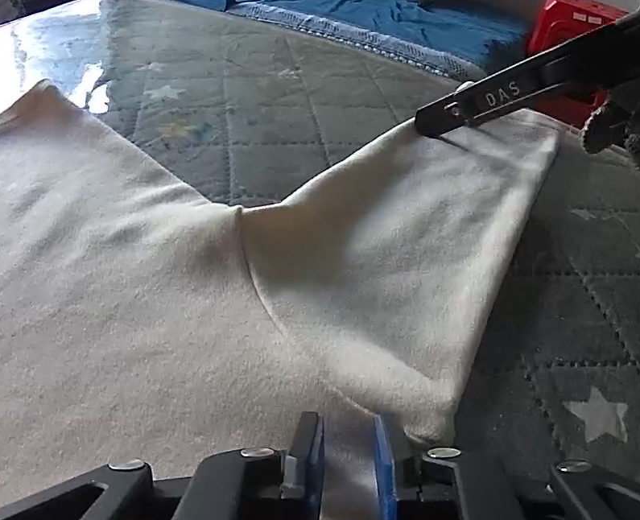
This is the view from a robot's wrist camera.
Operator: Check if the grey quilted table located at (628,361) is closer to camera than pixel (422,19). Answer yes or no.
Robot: yes
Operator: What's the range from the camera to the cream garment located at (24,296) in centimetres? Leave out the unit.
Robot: 21.0
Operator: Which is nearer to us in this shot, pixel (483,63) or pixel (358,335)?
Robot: pixel (358,335)
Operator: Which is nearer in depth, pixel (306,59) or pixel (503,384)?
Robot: pixel (503,384)
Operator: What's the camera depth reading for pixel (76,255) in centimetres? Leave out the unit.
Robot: 23.2
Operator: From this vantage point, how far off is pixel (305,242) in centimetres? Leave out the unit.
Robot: 24.4
